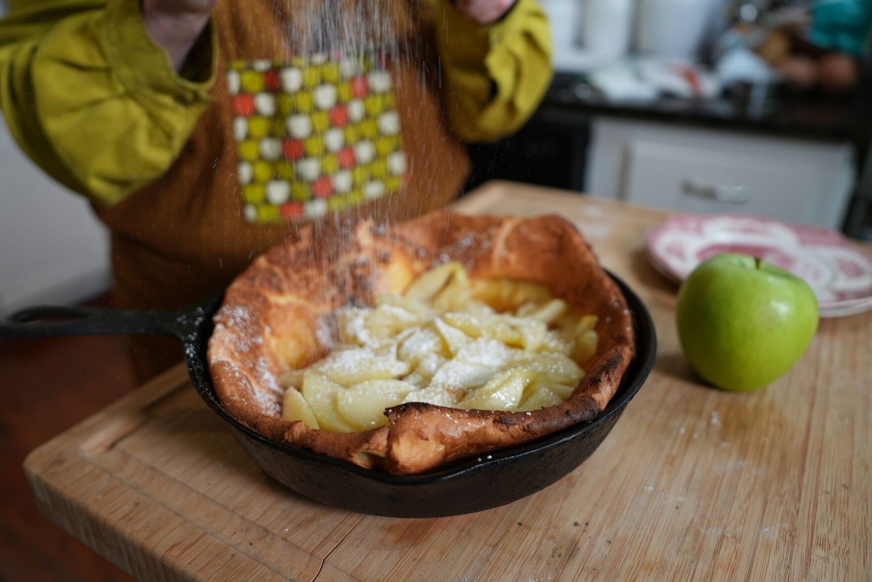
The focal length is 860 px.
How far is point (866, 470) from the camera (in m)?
0.51
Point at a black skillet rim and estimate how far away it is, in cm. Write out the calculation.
Pixel: (459, 465)
Opposite edges: (219, 413), (641, 385)
Apparent span = √((641 − 219)² + (413 − 385)²) = 423 px
Physical span ≈ 23.3 cm
Depth = focal length × physical span ÷ apparent span = 860 × 23.3 ÷ 423 = 47.4 cm
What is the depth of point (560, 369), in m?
0.52
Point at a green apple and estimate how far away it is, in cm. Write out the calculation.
Pixel: (744, 320)
Opposite edges: (676, 317), (817, 324)
Apparent span = √((817 − 676)² + (324 − 317)²) = 141 px
Physical span ≈ 9.1 cm
Depth = focal length × physical span ÷ apparent span = 860 × 9.1 ÷ 141 = 55.5 cm
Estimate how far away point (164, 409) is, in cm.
57.4
